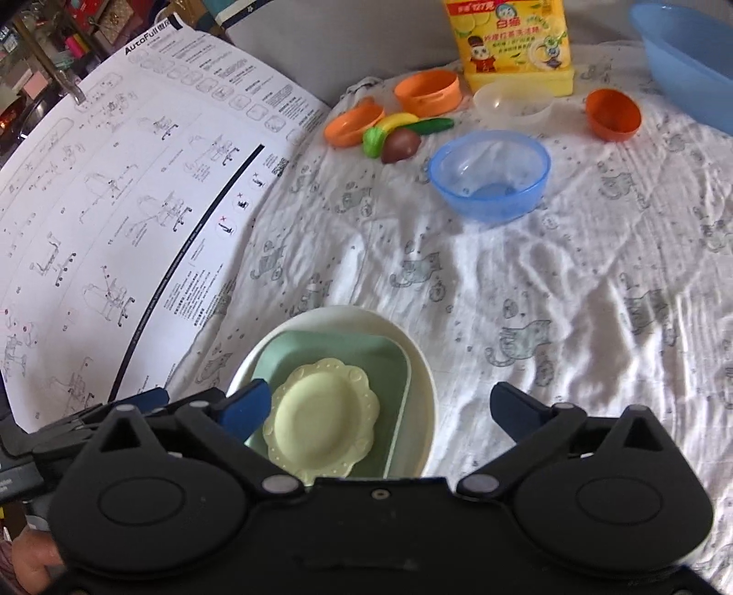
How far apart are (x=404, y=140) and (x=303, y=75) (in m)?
0.411

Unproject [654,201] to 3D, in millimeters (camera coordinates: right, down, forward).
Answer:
(251, -93, 225)

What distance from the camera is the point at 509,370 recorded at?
0.701 feet

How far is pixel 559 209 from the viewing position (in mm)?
262

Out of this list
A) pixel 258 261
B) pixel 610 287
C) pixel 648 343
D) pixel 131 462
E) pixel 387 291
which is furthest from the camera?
pixel 258 261

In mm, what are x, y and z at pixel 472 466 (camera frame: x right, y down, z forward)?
(58, 103, 191)

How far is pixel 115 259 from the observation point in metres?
0.361

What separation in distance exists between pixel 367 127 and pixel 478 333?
1.048 feet

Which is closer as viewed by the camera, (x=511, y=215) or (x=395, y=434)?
(x=395, y=434)

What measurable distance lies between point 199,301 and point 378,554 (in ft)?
1.444

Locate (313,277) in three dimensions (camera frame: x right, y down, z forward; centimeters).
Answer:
(-6.6, -2.5, 33.6)

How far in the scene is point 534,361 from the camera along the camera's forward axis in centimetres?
21.0

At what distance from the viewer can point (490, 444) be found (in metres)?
0.195

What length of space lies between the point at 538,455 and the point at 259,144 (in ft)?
1.937

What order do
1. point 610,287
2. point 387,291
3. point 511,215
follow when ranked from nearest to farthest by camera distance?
point 610,287, point 511,215, point 387,291

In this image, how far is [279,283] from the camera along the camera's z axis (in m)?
0.354

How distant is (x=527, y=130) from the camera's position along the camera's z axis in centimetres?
32.8

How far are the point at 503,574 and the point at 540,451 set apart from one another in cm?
3.6

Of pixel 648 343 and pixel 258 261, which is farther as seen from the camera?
pixel 258 261

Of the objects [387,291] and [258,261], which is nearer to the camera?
[387,291]

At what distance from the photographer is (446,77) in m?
0.405

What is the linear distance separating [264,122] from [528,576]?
658 mm

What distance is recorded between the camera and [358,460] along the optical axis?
207mm
